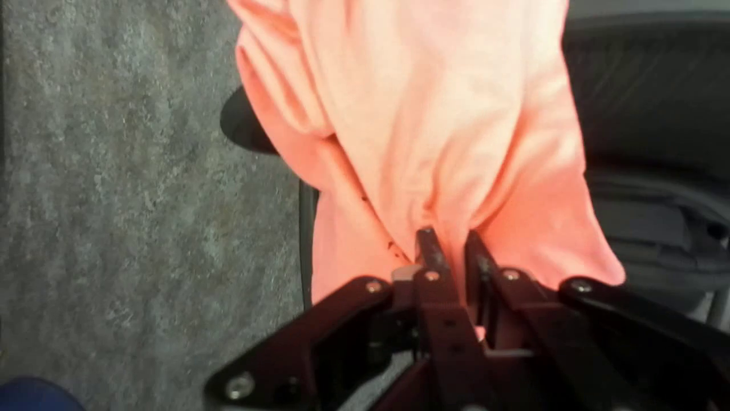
the surface at <453, 240> to the surface at <701, 49> straight line:
0.5 feet
the surface at <91, 245> depth (from camera):
5.0 feet
depth order the surface at <453, 240> vs the surface at <72, 188> - farther:
the surface at <72, 188>
depth of the surface at <154, 351>:
5.3 feet
which farther the surface at <118, 366> vs the surface at <704, 265>:
the surface at <118, 366>
camera depth of the surface at <701, 49>:
0.7 feet
